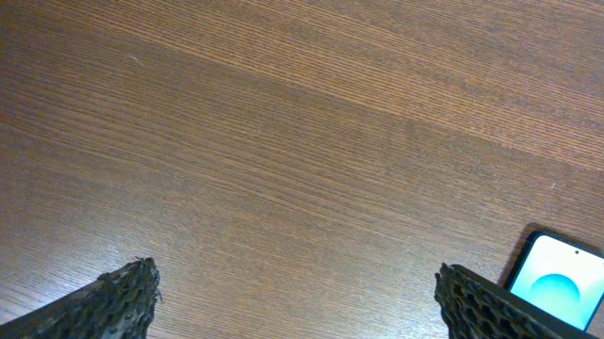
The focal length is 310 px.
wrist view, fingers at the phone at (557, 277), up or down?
down
